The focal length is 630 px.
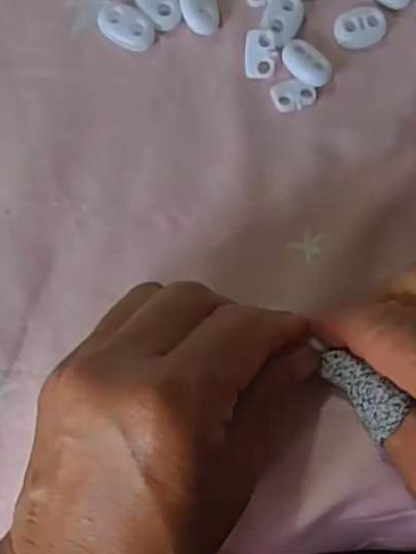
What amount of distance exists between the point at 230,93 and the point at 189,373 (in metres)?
0.14

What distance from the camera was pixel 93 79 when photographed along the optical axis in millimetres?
283

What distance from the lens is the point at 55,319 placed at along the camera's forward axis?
25.9 centimetres

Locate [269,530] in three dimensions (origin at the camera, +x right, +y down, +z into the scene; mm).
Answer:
(24, 102, 240)

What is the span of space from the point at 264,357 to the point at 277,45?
14.2cm

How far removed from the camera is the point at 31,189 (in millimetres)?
270

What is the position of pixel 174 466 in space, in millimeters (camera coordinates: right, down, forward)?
(-9, 54, 175)

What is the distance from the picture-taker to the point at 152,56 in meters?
0.28

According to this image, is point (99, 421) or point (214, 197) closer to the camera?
point (99, 421)

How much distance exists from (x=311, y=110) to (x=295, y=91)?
10 mm

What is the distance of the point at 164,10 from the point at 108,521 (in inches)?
8.03

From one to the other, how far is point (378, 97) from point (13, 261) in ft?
0.54

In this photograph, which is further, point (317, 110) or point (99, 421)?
point (317, 110)

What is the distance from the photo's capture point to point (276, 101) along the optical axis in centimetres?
28.0

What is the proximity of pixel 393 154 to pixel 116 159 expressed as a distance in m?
0.11

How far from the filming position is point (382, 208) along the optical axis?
26.7 cm

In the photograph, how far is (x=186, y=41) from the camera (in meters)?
0.29

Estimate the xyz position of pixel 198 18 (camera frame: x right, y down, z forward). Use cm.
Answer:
(-0.2, -10.2, 28.4)

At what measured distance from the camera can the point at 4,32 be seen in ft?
0.94

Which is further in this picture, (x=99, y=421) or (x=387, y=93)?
(x=387, y=93)

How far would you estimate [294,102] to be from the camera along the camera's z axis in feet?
0.92
